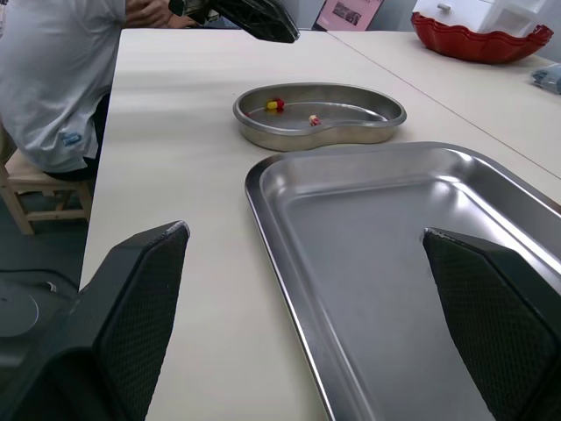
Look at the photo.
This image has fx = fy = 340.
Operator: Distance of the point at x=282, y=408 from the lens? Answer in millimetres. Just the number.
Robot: 149
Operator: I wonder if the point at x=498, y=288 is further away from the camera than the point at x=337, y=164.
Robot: No.
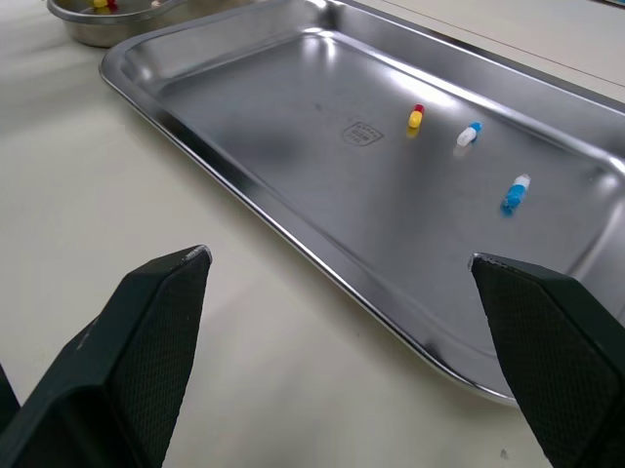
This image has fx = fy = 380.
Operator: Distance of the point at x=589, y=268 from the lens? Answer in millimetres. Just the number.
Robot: 175
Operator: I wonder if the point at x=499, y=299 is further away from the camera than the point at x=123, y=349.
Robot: Yes.
